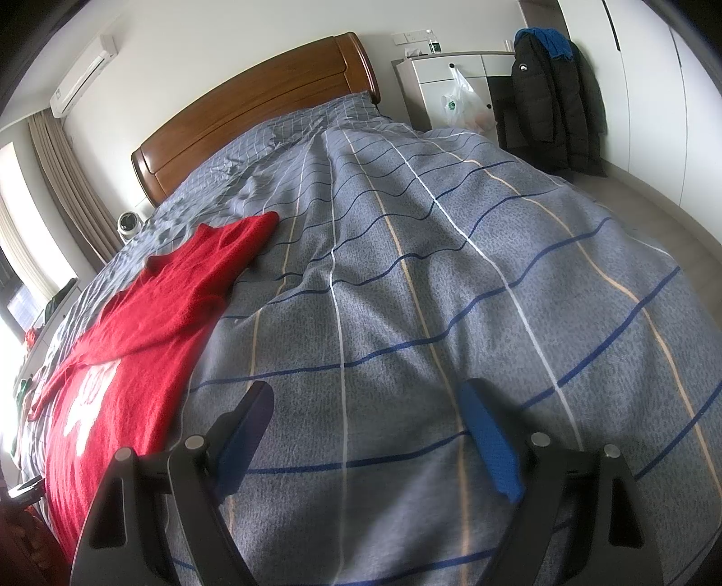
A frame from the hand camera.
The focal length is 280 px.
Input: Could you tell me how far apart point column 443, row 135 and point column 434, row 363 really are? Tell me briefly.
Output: 0.321 m or so.
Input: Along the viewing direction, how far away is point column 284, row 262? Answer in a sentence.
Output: That's 0.210 m.
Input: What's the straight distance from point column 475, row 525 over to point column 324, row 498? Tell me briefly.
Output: ~0.052 m
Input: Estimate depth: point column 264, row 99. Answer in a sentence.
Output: It's roughly 1.200 m from the lens.
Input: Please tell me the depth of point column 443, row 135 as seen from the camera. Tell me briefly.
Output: Estimated at 0.301 m.
